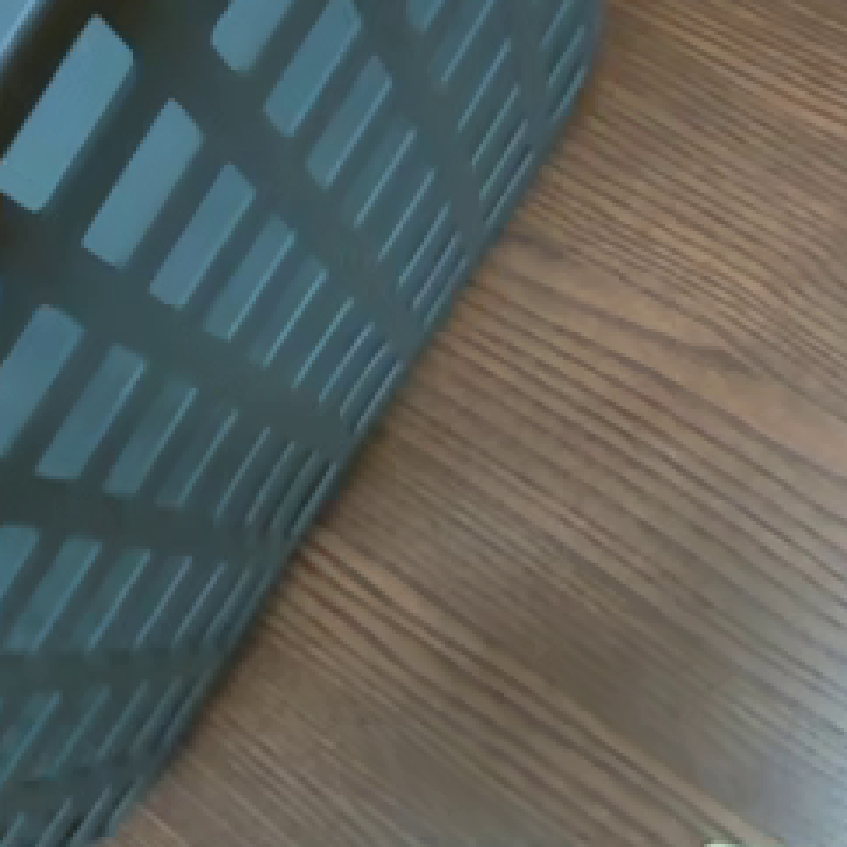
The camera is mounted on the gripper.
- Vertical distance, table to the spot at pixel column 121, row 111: 23.2 cm
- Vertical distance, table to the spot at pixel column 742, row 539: 0.0 cm
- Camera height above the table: 37.1 cm
